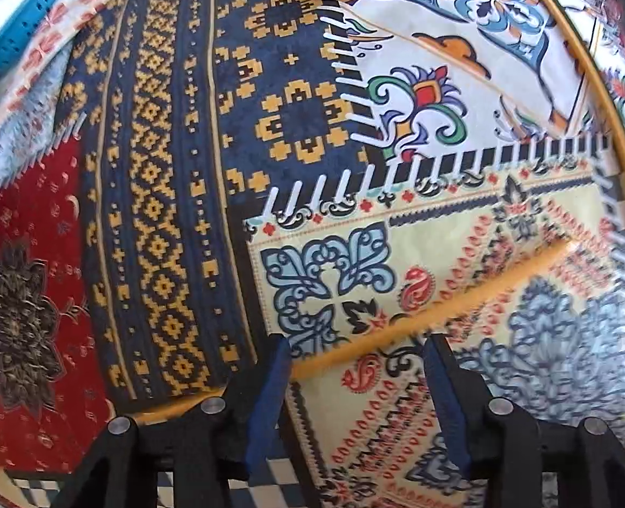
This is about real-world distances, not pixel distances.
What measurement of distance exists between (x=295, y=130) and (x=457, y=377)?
0.106 meters

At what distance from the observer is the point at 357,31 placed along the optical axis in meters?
0.128

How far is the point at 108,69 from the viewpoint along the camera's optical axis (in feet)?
0.472

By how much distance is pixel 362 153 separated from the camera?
12.3 centimetres

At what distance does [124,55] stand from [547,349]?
261mm

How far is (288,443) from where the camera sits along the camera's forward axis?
118 millimetres

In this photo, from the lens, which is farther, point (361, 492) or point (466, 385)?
point (361, 492)

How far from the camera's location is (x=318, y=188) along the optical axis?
0.405 ft

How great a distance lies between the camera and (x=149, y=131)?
0.443ft

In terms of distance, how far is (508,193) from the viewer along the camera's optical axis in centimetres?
11.6

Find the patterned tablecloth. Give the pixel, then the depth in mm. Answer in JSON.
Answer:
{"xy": [158, 234], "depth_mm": 130}

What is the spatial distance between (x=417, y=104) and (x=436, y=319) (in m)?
0.087

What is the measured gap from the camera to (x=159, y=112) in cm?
13.5

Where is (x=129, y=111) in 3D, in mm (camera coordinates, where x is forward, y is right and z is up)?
(138, -95, 71)

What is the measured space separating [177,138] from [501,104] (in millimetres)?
144

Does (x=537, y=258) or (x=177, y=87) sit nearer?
(x=537, y=258)

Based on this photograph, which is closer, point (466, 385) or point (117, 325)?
point (466, 385)

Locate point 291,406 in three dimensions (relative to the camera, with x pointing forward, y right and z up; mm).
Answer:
(119, -9, -59)

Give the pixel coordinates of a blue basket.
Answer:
[34,2]

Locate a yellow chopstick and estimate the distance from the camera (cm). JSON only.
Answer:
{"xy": [468, 296], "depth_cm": 11.4}
